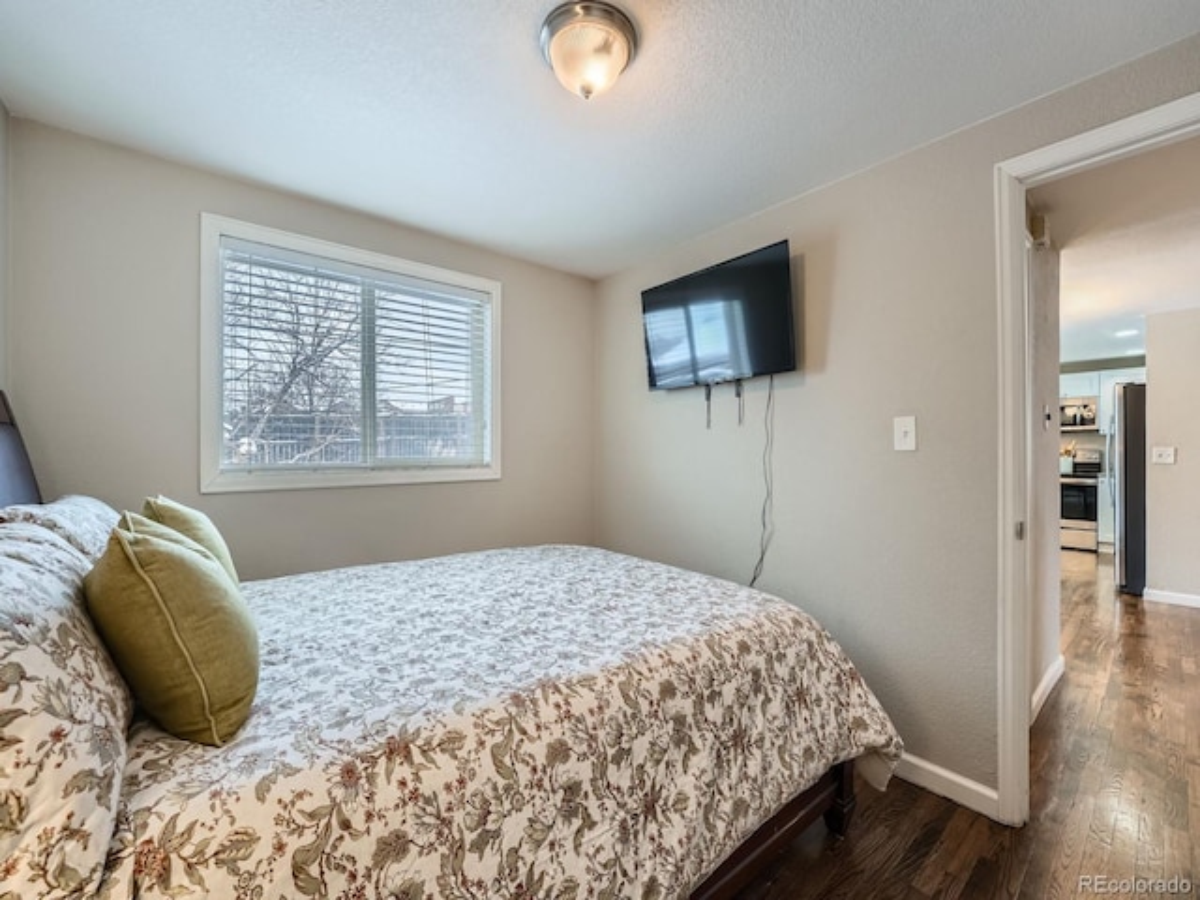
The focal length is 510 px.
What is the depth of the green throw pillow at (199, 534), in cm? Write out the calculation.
Endpoints: (142, 505), (238, 576)
True size ≈ 32.5 cm
Size in the image = √((238 − 142)² + (576 − 505)²) = 119 px
Depth = focal length × true size / size in the image = 510 × 32.5 / 119 = 139.3 cm
